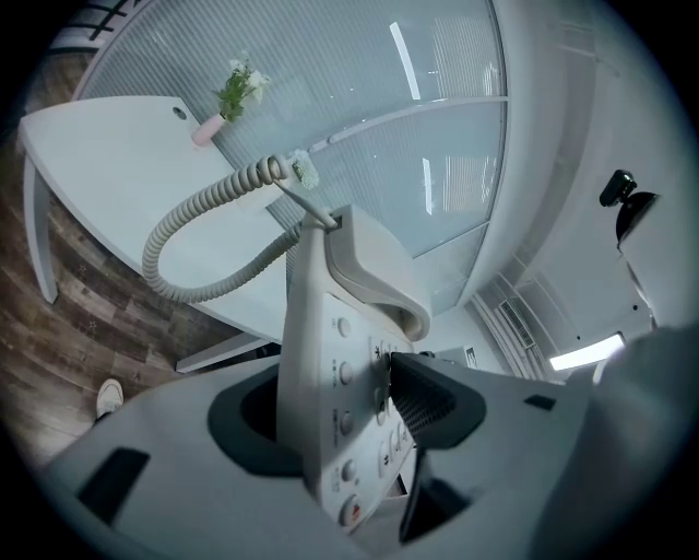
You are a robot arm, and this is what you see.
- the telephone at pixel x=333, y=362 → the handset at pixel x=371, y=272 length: 40 millimeters
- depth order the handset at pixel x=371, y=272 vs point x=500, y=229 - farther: point x=500, y=229
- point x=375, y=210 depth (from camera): 959 millimeters
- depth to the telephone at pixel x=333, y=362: 58 millimeters
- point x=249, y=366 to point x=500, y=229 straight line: 2405 millimeters
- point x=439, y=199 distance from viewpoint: 1020 millimeters
